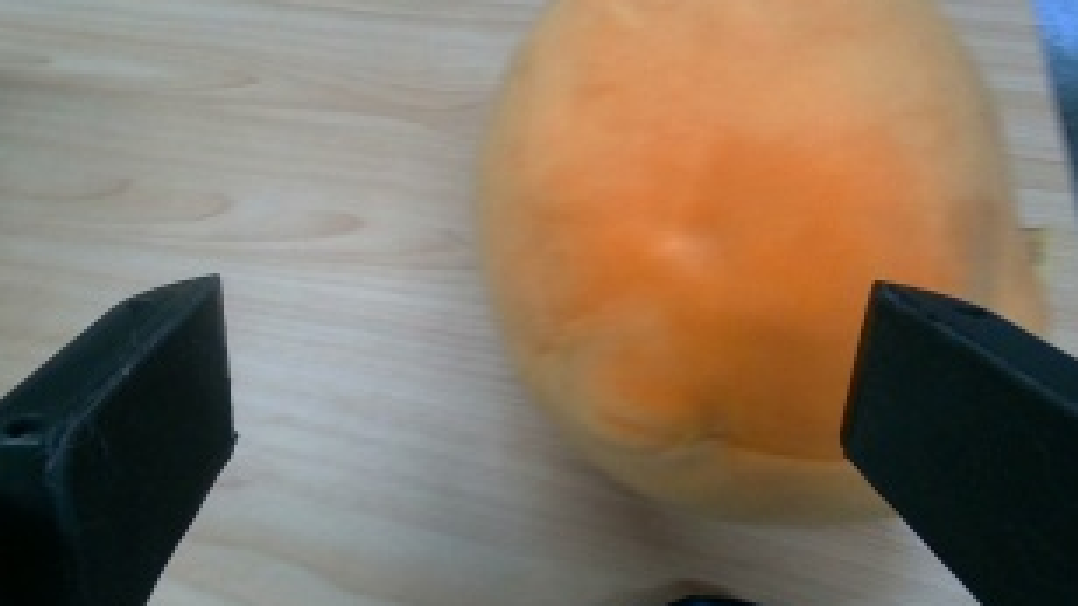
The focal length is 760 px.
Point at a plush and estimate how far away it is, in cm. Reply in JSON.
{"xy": [743, 162], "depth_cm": 12.9}
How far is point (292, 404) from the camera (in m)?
0.223
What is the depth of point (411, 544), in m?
0.197
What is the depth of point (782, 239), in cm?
12.4
